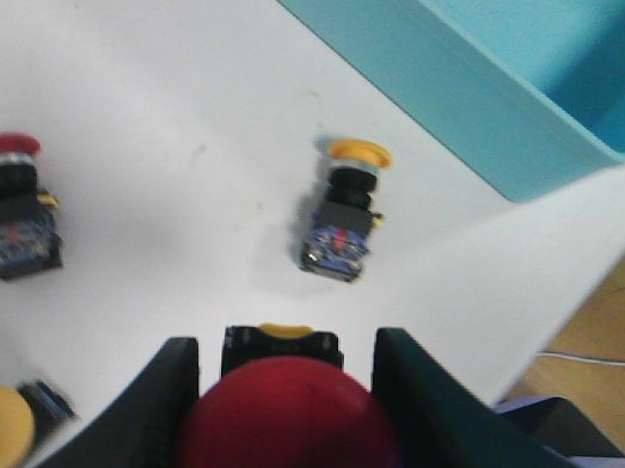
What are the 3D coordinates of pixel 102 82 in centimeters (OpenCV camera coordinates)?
(-13.2, -9.5, 36.4)

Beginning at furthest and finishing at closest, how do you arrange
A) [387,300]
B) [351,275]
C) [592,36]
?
[592,36] > [387,300] > [351,275]

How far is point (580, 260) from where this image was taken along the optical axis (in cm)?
37.0

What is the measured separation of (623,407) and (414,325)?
3.496 ft

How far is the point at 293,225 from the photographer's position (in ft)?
1.159

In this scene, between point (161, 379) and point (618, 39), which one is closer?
point (161, 379)

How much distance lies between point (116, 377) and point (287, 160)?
16.0 cm

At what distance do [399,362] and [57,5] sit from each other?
14.49 inches

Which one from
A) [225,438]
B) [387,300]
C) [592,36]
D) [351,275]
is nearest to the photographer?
[225,438]

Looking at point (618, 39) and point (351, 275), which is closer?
point (351, 275)

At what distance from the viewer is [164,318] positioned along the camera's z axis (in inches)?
13.05

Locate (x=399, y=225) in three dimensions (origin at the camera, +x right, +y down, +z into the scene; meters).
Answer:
(0.053, -0.006, 0.360)

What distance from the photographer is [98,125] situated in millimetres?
357

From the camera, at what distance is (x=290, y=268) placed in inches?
13.63

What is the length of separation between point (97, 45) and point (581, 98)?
31.7 centimetres

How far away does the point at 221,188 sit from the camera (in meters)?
0.355

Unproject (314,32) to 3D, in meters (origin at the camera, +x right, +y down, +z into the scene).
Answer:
(0.002, -0.132, 0.382)

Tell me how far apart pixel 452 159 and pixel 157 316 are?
0.205 m

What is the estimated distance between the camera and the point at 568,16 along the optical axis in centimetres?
40.5

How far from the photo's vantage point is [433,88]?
1.090 feet

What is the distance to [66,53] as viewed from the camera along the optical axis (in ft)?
1.204

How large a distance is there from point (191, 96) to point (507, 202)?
0.210 m

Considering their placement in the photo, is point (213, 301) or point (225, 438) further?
point (213, 301)
